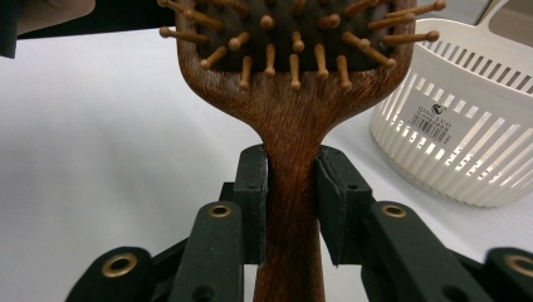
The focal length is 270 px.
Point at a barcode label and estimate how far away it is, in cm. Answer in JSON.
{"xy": [434, 116], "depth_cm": 20.3}
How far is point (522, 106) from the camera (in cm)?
16.5
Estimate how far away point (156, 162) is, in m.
0.22
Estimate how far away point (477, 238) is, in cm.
20.5
